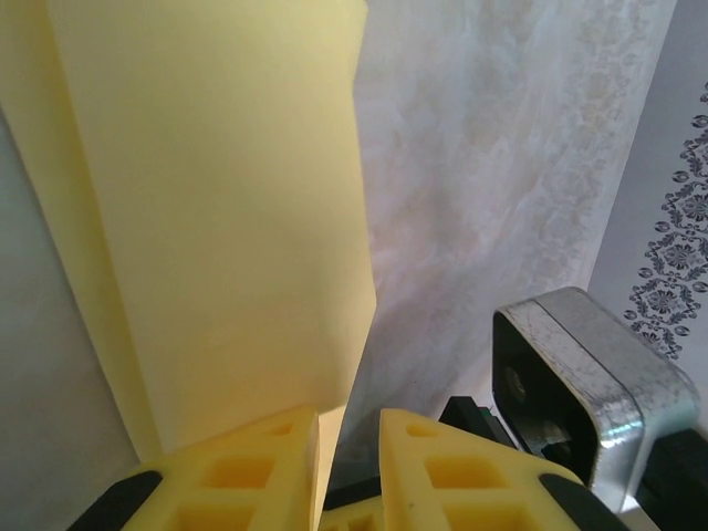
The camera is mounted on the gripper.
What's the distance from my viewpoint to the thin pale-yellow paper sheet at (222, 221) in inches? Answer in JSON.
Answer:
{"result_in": 3.1}
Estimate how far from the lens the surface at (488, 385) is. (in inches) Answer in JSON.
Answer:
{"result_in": 10.8}
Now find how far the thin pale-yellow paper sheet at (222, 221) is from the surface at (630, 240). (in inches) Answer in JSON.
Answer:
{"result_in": 23.4}
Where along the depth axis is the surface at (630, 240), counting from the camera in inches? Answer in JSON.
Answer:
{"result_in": 21.2}
